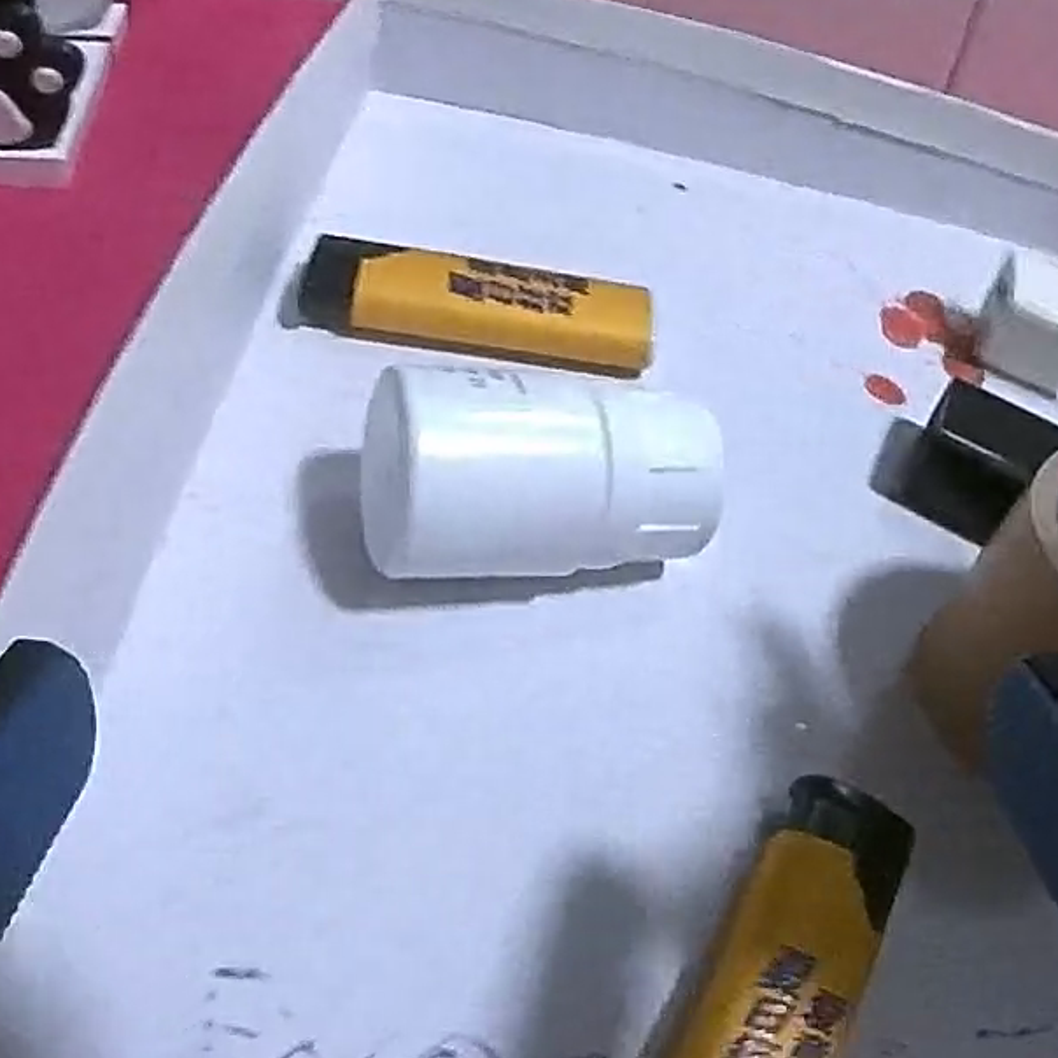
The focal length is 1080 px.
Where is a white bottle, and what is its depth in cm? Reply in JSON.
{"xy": [535, 487], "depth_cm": 17.2}
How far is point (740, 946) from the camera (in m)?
0.14
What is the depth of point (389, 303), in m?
0.23
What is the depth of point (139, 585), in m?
0.18
